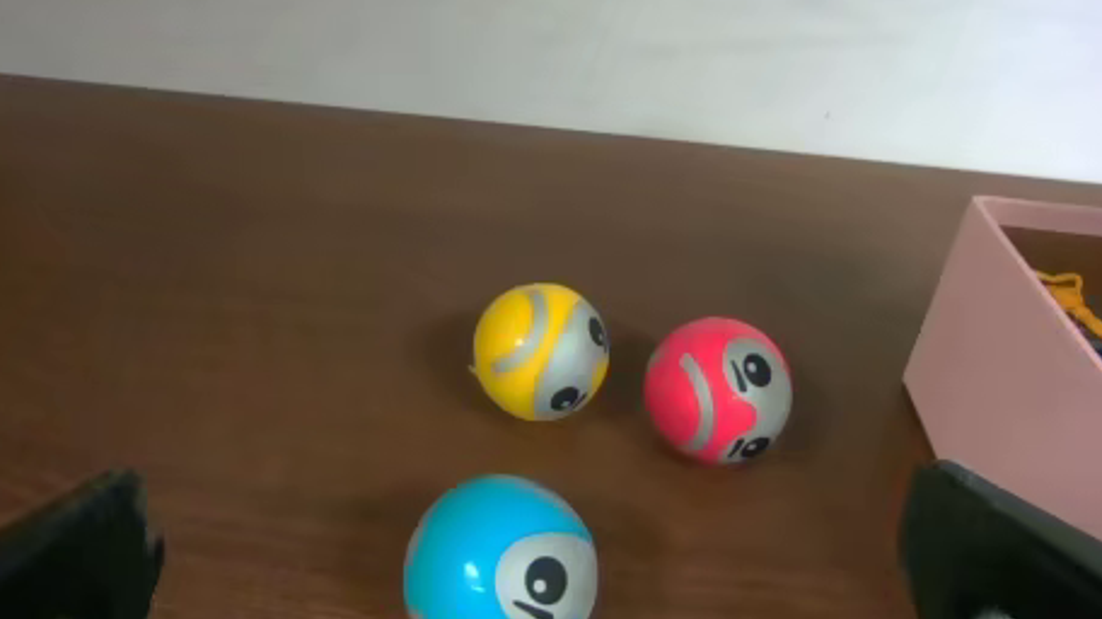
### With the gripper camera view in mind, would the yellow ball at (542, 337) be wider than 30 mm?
yes

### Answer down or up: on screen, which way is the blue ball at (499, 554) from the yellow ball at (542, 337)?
down

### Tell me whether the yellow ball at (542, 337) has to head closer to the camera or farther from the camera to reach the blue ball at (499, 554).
closer

